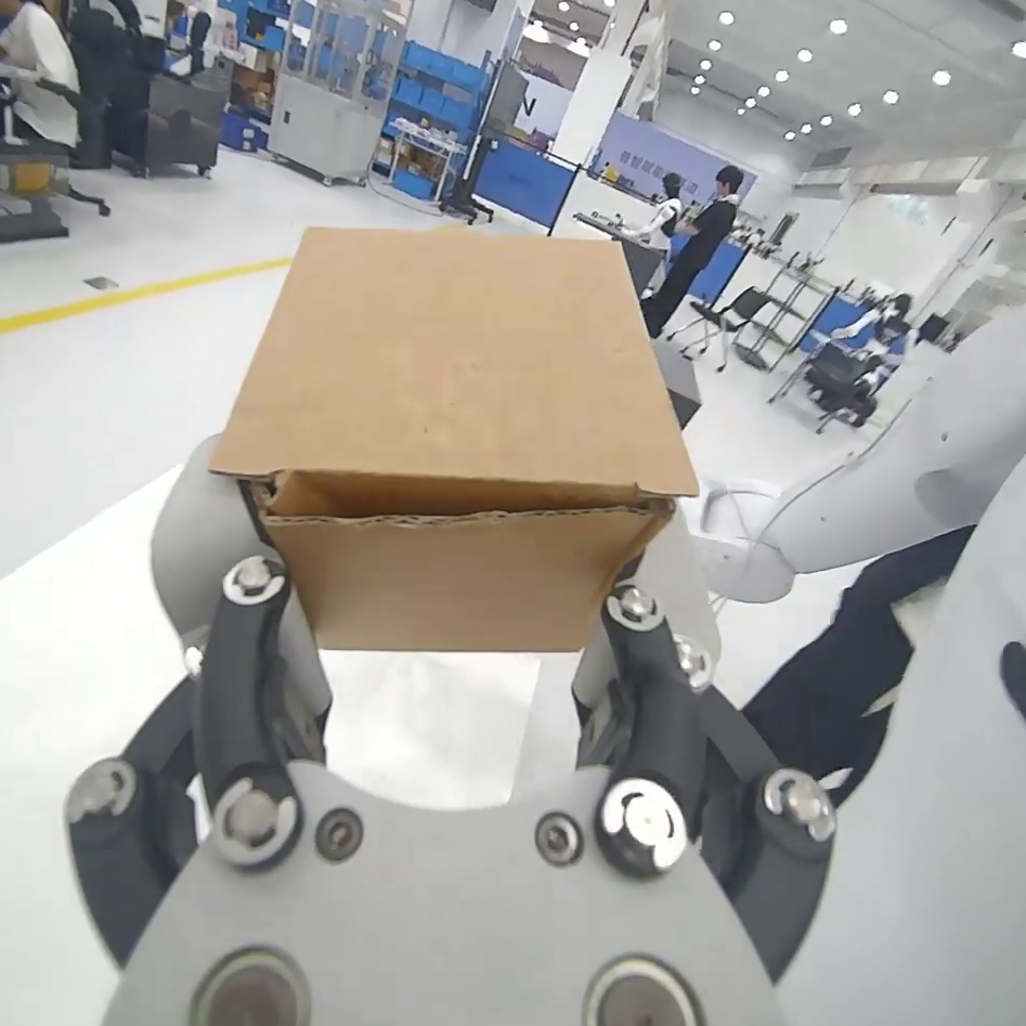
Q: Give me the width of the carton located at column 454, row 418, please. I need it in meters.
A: about 0.084 m
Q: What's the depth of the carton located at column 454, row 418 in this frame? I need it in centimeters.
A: about 9.6 cm
